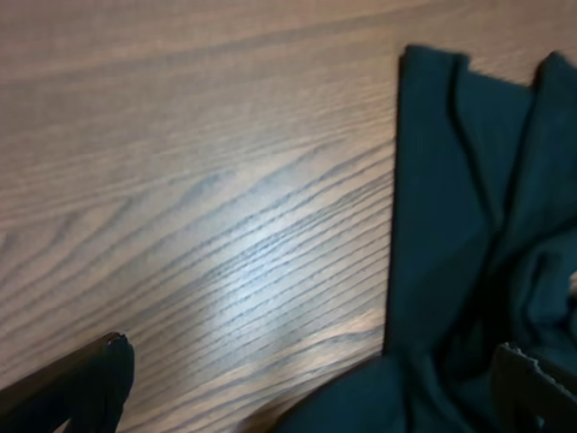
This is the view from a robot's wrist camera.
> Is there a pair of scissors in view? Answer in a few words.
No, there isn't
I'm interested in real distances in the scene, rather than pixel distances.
> Measure the straight-line distance from point (429,49) to point (114,175). Tell me briefly.
257mm or so.
> Which is closer to the camera if you compare point (429,49) and point (179,183)? Tell me briefly.
Point (179,183), it seems.
> I'd like to know the distance between the cloth @ (494,191) and point (436,209). Tell me briefly.
Straight line: 57mm.
> what's the real distance point (363,34) to point (488,42)
Tell me briefly.
About 121mm.
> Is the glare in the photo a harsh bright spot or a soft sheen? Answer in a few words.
A soft, pale sheen
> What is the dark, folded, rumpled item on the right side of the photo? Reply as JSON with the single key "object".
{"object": "cloth"}
